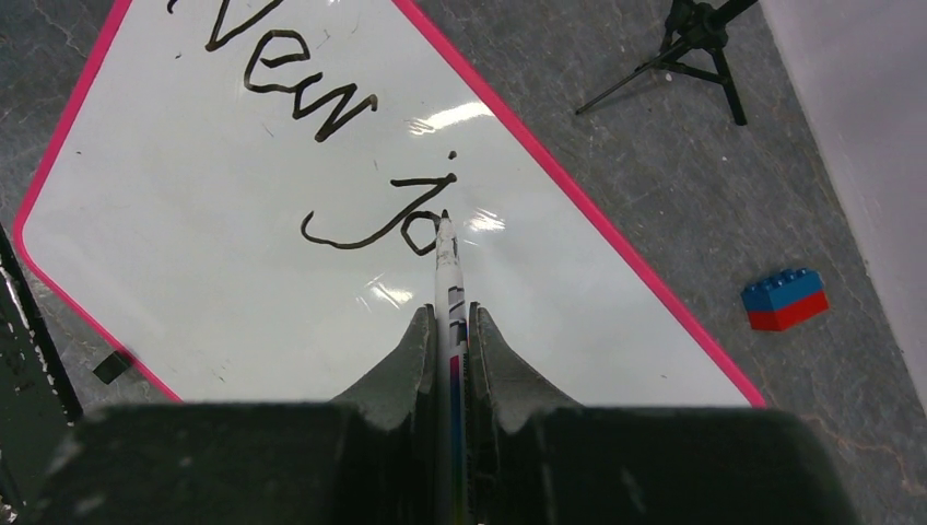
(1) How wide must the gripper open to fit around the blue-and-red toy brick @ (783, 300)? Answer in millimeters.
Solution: Something like 48mm.
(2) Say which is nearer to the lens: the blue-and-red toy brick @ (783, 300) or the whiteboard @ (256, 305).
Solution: The whiteboard is closer to the camera.
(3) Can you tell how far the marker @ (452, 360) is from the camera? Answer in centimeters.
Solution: That's 9.9cm.
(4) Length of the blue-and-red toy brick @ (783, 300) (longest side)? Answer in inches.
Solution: 2.9in, roughly.
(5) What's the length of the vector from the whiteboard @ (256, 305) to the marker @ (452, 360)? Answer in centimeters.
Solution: I'd say 19.3cm.
